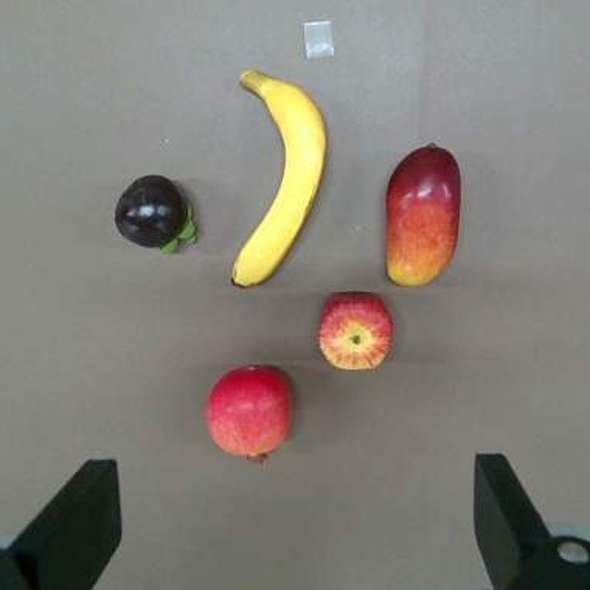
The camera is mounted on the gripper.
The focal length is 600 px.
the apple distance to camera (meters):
0.505
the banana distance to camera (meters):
0.515
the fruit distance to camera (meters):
0.517
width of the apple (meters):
0.063
